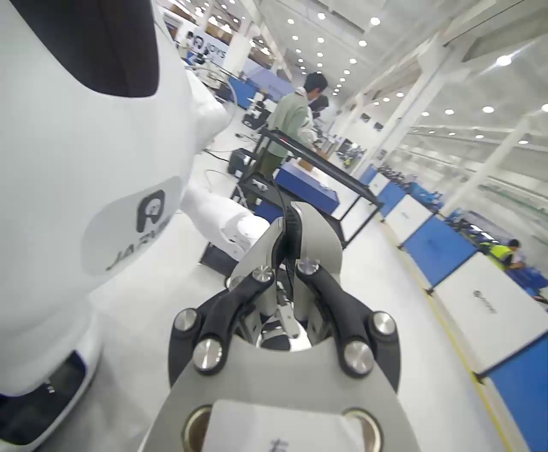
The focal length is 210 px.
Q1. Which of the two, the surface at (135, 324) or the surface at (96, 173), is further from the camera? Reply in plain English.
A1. The surface at (135, 324) is deeper.

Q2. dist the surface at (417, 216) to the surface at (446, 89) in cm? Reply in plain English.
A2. That's roughly 294cm.

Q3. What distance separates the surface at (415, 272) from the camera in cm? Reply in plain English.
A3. It's 426cm away.

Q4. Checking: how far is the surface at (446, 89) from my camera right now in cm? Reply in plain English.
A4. I'd estimate 436cm.

